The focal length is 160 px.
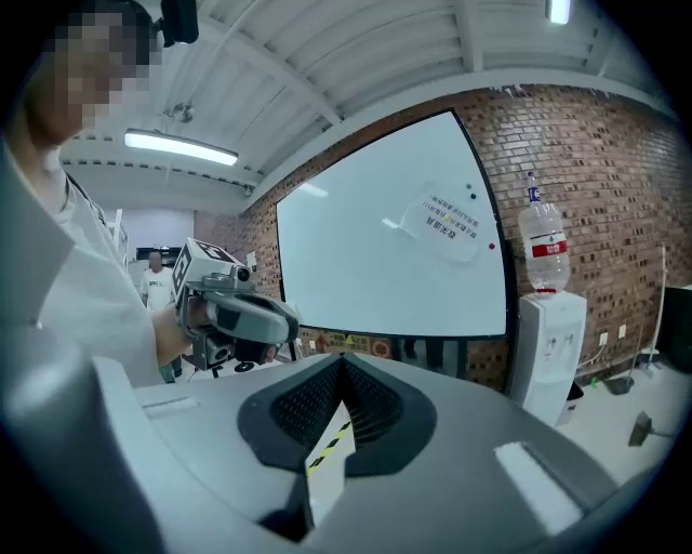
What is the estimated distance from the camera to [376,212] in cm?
63.2

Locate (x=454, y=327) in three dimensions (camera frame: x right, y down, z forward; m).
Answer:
(0.371, 0.176, 0.502)

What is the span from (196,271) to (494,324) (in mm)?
734

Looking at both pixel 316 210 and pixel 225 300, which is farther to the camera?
pixel 316 210

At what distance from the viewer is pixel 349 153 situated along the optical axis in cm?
67.5

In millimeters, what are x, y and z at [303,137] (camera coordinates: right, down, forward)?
(-511, -1573, 1490)

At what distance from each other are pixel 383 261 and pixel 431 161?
1.393 ft

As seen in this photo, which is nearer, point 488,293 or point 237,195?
point 488,293

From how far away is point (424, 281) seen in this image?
0.553 metres

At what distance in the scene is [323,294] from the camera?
82.7cm

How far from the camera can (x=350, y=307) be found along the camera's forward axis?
29.12 inches

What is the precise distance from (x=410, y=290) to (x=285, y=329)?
1.725 feet

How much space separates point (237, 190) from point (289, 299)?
7.314 feet

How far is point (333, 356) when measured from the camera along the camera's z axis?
0.099 m

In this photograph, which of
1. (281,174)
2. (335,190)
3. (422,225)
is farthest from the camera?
(281,174)

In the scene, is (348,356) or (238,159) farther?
(238,159)

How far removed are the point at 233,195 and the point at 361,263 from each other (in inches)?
99.66

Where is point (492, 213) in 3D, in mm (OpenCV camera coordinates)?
(460, -203, 405)

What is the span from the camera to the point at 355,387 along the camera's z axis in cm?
9.0

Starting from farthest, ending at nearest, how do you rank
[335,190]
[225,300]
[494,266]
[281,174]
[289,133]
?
[281,174]
[289,133]
[335,190]
[494,266]
[225,300]

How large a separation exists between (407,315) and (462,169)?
0.568m

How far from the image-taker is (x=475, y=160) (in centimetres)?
40.7

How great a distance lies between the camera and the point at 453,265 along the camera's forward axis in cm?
49.3
